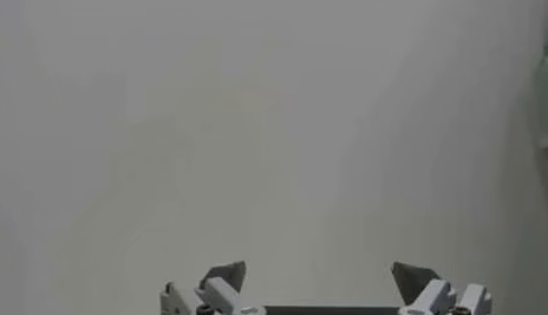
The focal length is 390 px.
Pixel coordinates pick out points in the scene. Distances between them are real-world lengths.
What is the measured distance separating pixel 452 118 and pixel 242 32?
1.359ft

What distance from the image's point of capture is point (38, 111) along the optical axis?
2.335 ft

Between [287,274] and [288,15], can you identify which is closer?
[287,274]

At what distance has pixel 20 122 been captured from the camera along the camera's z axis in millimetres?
709

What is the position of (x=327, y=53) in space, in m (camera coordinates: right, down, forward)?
(0.099, -0.189, 0.712)

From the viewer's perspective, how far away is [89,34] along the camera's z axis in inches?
28.86

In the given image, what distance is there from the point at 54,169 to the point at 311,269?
0.474 meters

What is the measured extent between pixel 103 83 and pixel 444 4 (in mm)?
646

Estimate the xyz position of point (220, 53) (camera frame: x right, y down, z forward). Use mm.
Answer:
(-96, -187, 718)

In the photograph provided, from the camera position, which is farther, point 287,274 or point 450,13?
point 450,13

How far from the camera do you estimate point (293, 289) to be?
0.646 metres

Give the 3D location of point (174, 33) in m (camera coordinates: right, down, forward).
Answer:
(-0.179, -0.224, 0.727)

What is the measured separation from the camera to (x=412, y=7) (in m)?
0.723

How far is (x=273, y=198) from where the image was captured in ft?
2.205

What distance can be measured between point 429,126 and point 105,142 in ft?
1.887

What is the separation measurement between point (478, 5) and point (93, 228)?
2.656 ft

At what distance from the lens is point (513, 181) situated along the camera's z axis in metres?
0.666

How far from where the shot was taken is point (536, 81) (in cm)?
64.4

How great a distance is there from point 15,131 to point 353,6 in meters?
0.643

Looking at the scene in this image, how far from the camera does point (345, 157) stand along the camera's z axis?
0.680m
